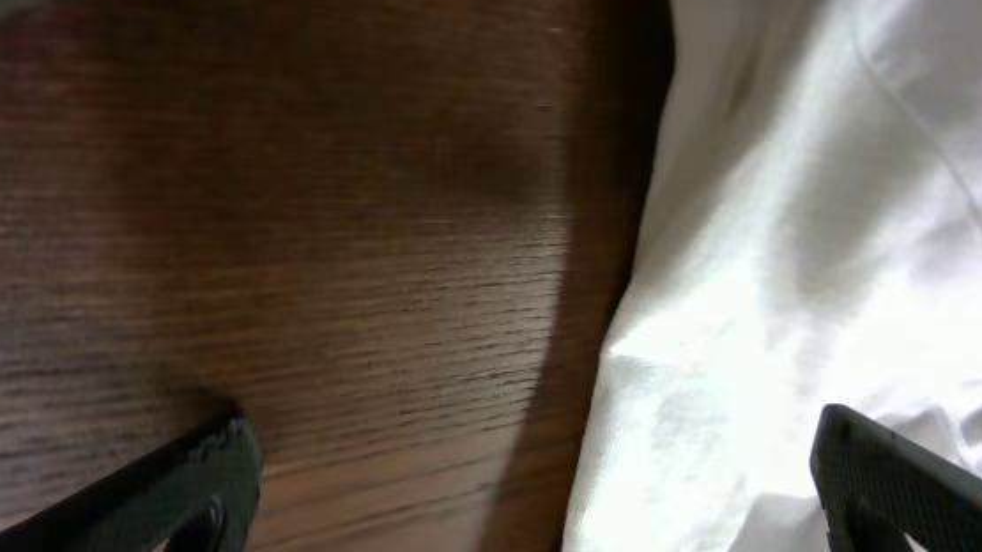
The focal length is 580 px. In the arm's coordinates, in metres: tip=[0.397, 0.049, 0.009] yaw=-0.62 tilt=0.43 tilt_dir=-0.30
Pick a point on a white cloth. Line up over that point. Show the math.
White cloth: at (869, 269)
Where the gripper would land: (489, 369)
Offset right in the picture ≈ 0.074 m
Offset up in the picture ≈ 0.018 m
Picture right, in the arm's axes = (cos(yaw), sin(yaw)) = (cos(-0.62), sin(-0.62)) = (0.814, -0.581)
Picture up, in the arm's axes = (-sin(yaw), cos(yaw)) = (0.581, 0.814)
Move = offset right * picture right + offset up * picture up = 0.074 * (0.814, -0.581) + 0.018 * (0.581, 0.814) = (0.071, -0.028) m
Target = tip + move = (0.397, 0.049) + (0.071, -0.028) = (0.468, 0.021) m
Distance to move = sqrt(0.071^2 + (-0.028)^2) = 0.076 m
Already lined up (within 0.02 m)? 0.076 >= 0.02, so no
